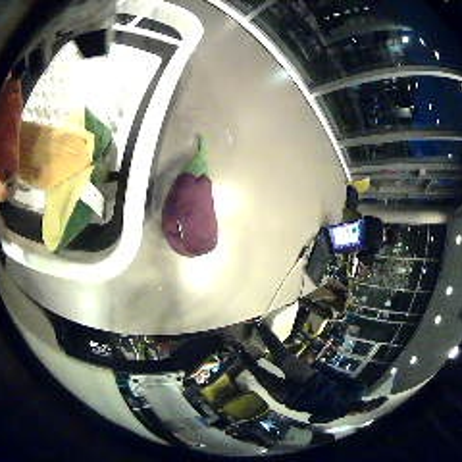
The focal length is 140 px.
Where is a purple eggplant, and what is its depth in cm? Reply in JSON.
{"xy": [187, 216], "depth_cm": 18.9}
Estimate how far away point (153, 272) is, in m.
0.21
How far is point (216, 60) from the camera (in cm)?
29.0
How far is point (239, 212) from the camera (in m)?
0.35
